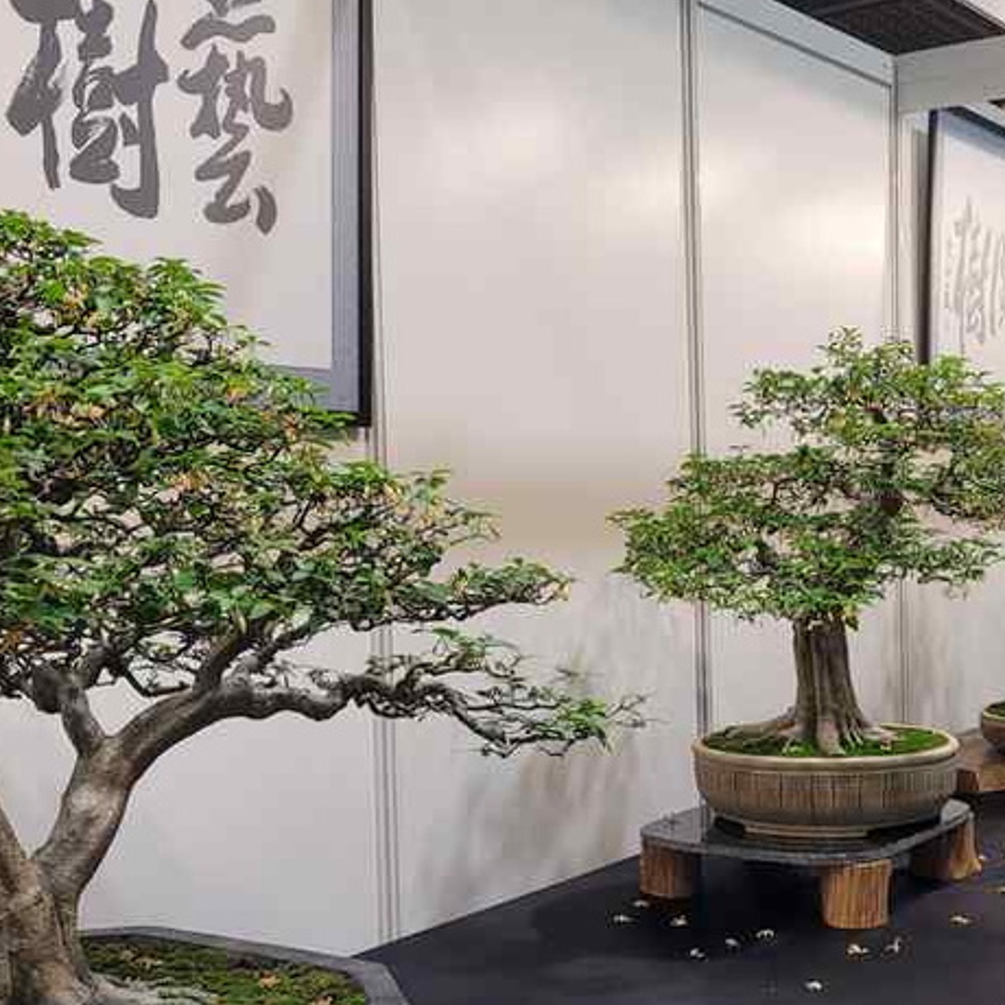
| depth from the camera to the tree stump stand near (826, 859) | 2.92 metres. |
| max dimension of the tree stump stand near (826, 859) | 0.49 metres. |
